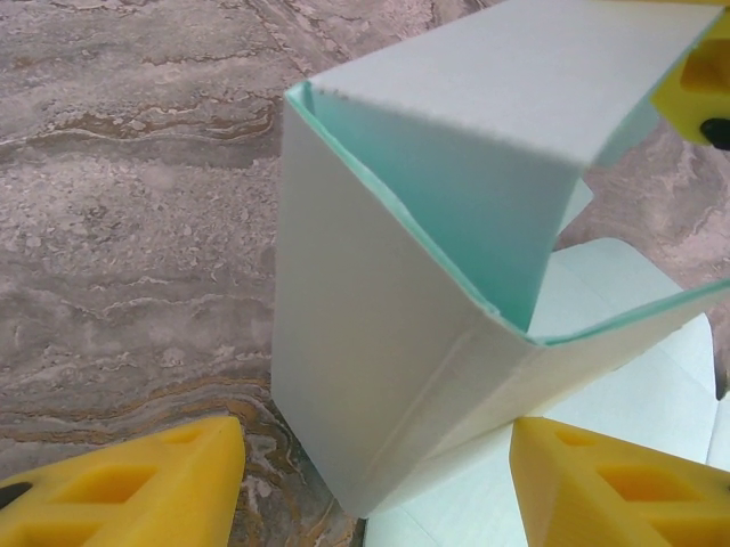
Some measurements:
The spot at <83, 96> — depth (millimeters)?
Looks like 178 mm.

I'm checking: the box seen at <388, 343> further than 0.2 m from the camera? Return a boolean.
false

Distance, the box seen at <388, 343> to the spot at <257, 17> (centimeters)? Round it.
Roughly 25 cm in a straight line.

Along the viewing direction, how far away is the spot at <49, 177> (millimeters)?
Maybe 154 mm.

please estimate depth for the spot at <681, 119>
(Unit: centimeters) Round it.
9 cm.

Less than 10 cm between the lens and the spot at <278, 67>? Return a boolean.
false

